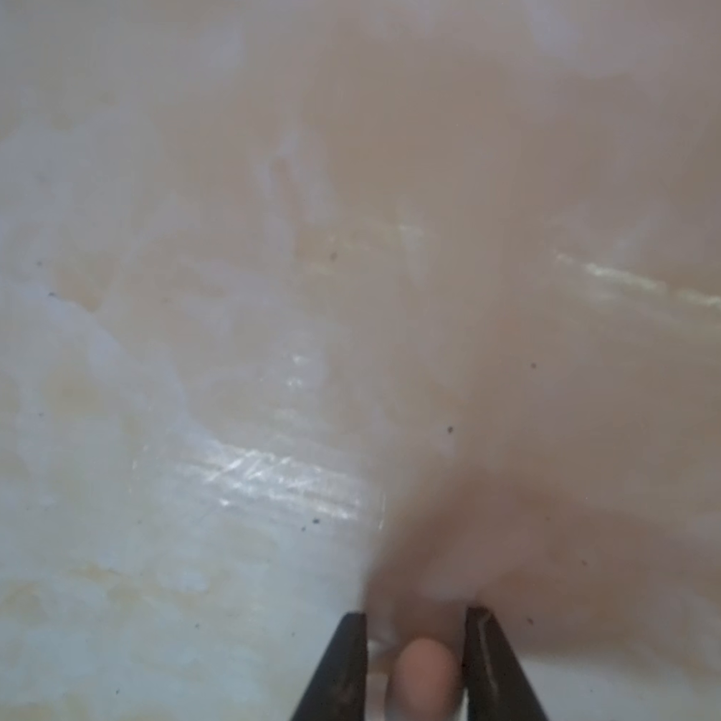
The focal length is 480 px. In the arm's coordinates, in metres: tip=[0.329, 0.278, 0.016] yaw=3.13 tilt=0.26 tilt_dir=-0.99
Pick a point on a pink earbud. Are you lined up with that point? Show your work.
Pink earbud: pixel (421, 686)
Where the gripper would land: (413, 641)
Error right in the picture ≈ 0.003 m
Error up in the picture ≈ -0.004 m
Picture right, in the arm's axes = (cos(yaw), sin(yaw)) = (cos(3.13), sin(3.13)) = (-1.000, 0.012)
Picture up, in the arm's axes = (-sin(yaw), cos(yaw)) = (-0.012, -1.000)
Move = error right × picture right + error up × picture up = 0.003 × (-1.000, 0.012) + (-0.004) × (-0.012, -1.000) = (-0.003, 0.004) m
Goal = tip + move = (0.329, 0.278) + (-0.003, 0.004) = (0.326, 0.282) m
Length of the move = √((-0.003)² + 0.004²) = 0.005 m
Lined up (within 0.02 m)? 0.005 < 0.02, so yes
